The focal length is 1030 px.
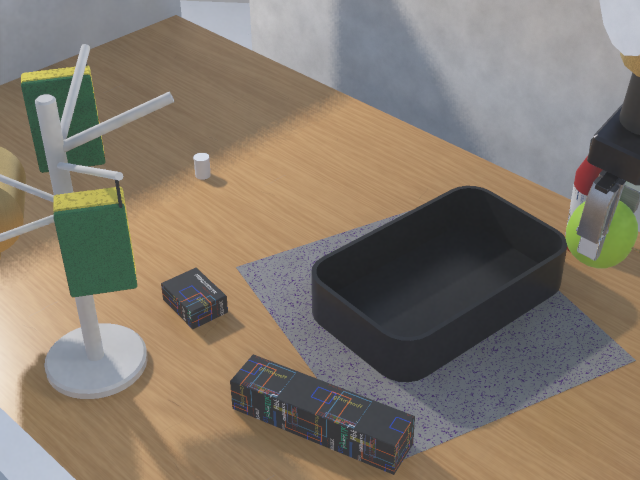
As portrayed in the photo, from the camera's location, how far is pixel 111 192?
830 mm

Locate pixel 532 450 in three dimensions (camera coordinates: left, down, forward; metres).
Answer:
(-0.212, 0.210, 1.024)

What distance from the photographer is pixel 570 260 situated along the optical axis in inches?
49.78

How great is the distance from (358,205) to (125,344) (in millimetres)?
386

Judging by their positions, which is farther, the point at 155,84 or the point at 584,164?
the point at 155,84

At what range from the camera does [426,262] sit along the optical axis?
1.259 metres

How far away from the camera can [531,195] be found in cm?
137.7

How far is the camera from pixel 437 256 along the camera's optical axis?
126.8 cm

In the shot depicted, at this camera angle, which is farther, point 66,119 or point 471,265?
point 471,265

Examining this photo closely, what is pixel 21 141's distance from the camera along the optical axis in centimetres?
150.1

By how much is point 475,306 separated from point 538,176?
0.601 m

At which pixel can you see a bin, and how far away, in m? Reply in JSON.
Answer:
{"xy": [436, 281], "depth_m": 1.229}

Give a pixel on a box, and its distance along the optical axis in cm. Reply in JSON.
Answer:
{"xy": [194, 298], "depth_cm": 117.4}

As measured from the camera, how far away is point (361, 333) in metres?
1.108

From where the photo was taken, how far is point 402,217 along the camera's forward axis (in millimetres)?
1236

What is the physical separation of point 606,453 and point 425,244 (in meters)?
0.371

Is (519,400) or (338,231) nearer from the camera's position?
(519,400)

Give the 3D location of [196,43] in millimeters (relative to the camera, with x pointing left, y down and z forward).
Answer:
(210, -334, 1747)

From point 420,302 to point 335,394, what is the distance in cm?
21.5
